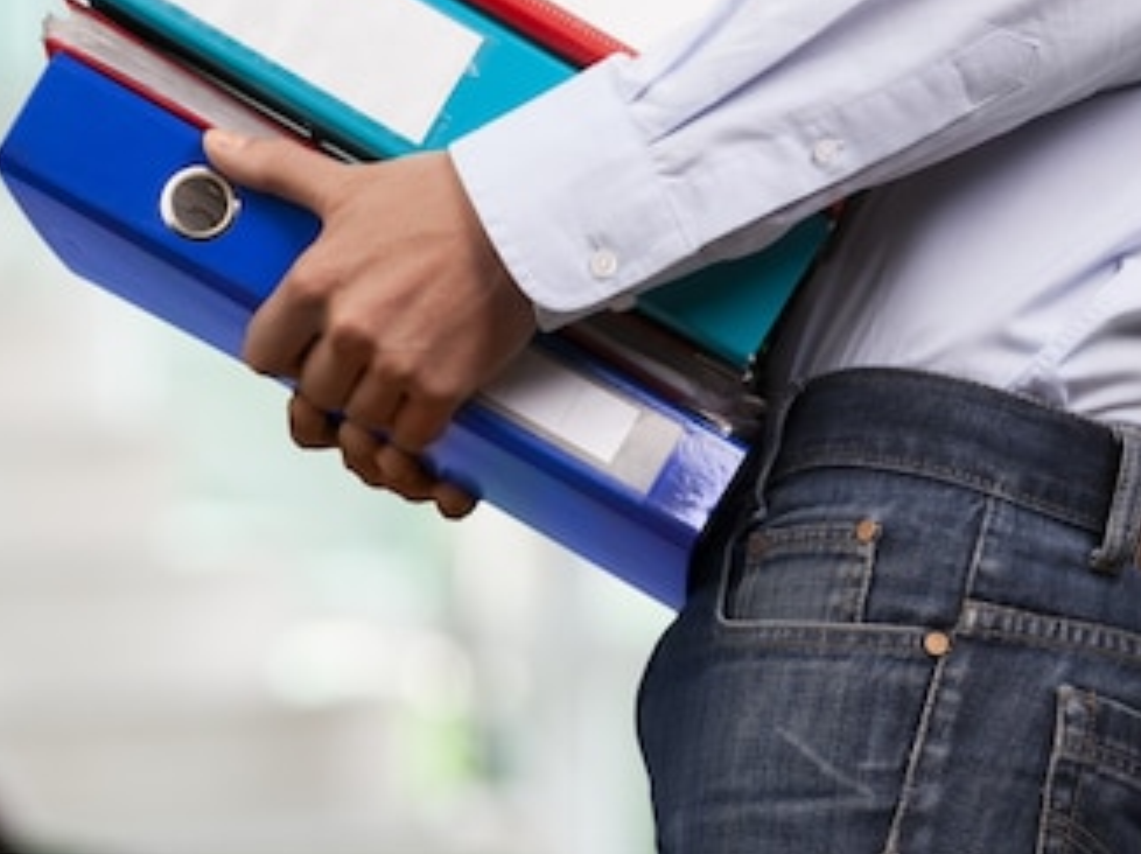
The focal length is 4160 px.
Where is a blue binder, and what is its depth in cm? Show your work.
Position in the image: (239, 257)
Edge pixels: (15, 124), (701, 523)
Span in pixels = sqrt((701 - 15)^2 + (523 - 124)^2) = 794 px
True span: about 31.0 cm
Depth = focal length * true span / span in pixels = 4160 * 31.0 / 794 = 162.4 cm
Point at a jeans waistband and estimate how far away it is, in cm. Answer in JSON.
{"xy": [1044, 470], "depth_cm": 155.3}
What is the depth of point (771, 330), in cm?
164.8
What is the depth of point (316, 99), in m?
1.62
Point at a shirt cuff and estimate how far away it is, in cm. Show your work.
Position in the image: (572, 197)
Edge pixels: (533, 99), (614, 306)
Span in pixels = sqrt((614 - 533)^2 + (306 - 99)^2) = 222 px
True span: about 8.3 cm
Depth = focal length * true span / span in pixels = 4160 * 8.3 / 222 = 155.5 cm
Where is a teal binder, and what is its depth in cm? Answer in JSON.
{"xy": [358, 54], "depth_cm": 162.7}
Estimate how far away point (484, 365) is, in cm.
158.4
